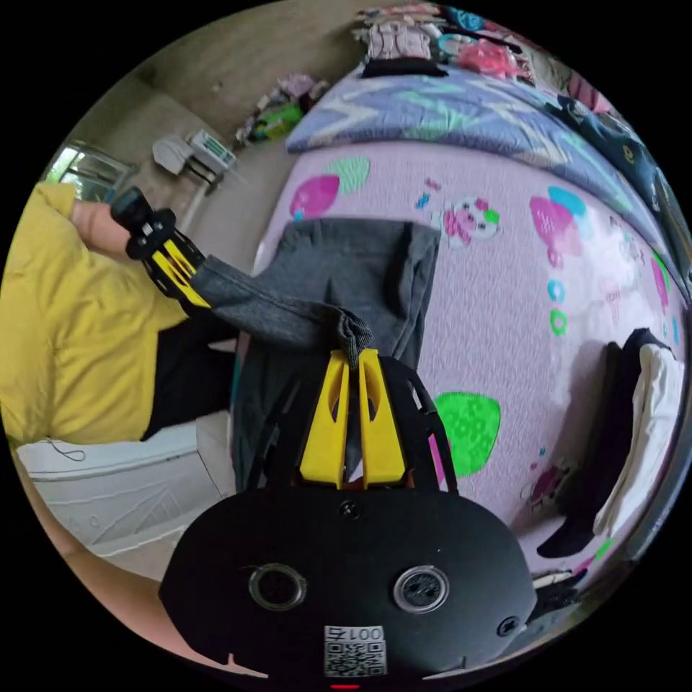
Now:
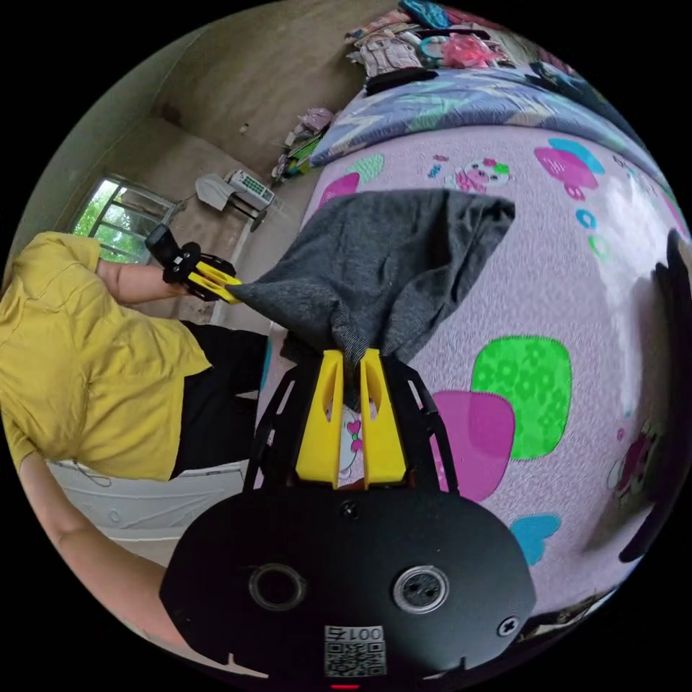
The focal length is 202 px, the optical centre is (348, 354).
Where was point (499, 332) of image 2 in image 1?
[450, 388]
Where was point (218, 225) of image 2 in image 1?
[171, 189]
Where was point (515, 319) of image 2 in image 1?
[464, 379]
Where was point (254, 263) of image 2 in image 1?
[206, 231]
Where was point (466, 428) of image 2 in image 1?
hidden
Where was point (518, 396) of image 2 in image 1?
[456, 435]
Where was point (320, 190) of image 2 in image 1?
[293, 184]
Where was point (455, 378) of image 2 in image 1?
hidden
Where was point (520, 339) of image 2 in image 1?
[465, 396]
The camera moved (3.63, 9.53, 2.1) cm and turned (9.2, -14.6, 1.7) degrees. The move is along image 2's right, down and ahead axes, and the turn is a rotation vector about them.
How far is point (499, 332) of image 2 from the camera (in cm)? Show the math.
In image 1: (450, 388)
Lens distortion: too large to triangulate
Depth ~ 16.9 cm
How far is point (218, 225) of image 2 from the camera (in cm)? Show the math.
In image 1: (171, 189)
Lens distortion: too large to triangulate
Depth ~ 162.1 cm
